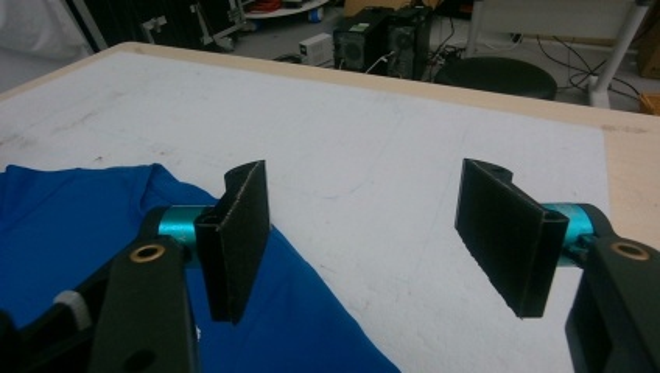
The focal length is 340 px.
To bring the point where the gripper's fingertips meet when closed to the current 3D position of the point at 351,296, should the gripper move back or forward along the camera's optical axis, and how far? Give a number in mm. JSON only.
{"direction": "forward", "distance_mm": 120}

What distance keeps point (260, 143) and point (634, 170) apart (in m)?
0.361

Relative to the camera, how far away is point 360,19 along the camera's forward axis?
64.19 inches

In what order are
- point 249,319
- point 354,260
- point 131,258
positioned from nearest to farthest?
point 131,258 → point 249,319 → point 354,260

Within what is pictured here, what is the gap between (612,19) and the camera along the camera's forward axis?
1.333m

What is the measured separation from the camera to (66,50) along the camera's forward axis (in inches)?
64.45

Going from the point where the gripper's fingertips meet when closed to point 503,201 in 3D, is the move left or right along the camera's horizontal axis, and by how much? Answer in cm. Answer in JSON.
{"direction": "right", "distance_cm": 3.3}

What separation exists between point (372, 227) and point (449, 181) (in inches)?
3.50

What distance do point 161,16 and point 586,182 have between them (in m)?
2.265

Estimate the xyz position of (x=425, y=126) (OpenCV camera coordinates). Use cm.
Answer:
(10.6, -6.5, 37.2)

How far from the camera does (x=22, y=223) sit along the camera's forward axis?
310 mm

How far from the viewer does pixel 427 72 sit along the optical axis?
1.884 m

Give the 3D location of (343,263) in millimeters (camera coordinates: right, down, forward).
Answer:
(10, 58, 252)

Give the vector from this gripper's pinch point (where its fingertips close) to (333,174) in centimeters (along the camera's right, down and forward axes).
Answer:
(-0.5, -1.7, 21.5)

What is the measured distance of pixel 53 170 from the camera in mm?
377

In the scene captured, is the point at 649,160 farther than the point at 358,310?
Yes

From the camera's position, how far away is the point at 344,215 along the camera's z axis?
0.944ft

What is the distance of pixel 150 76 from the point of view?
1.796 ft

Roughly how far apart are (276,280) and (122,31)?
2.083 meters

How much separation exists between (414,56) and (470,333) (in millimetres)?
1681

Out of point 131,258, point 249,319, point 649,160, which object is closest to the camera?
point 131,258

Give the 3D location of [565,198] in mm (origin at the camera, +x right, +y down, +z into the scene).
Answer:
(197, 10, 280)

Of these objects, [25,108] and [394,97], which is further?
[25,108]

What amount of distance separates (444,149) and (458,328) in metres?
0.184

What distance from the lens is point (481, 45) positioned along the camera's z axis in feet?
6.790

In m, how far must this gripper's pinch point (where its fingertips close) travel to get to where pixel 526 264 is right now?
0.053

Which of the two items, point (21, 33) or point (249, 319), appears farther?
point (21, 33)
